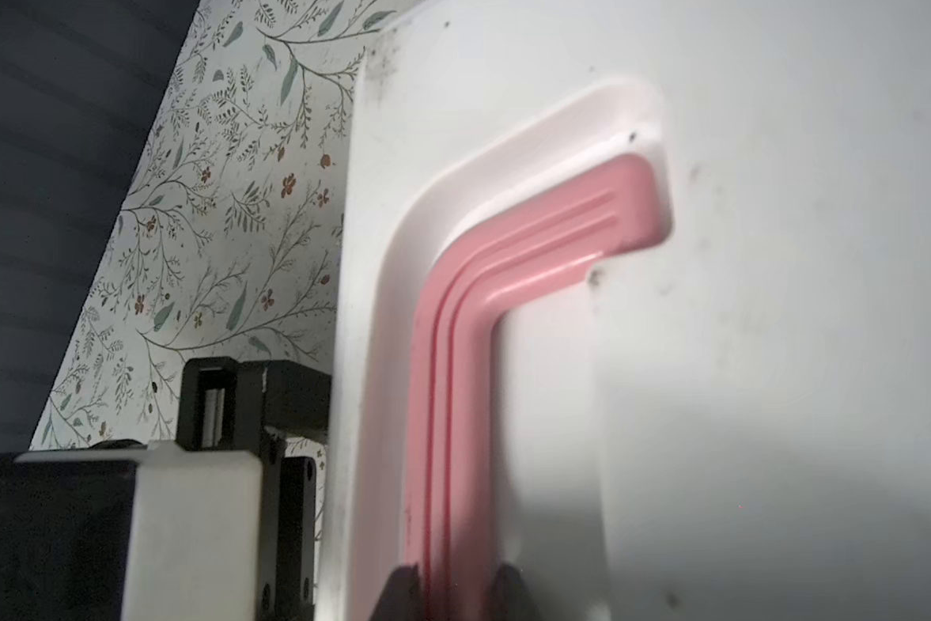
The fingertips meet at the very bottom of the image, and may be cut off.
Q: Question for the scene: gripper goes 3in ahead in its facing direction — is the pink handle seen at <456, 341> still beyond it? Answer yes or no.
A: no
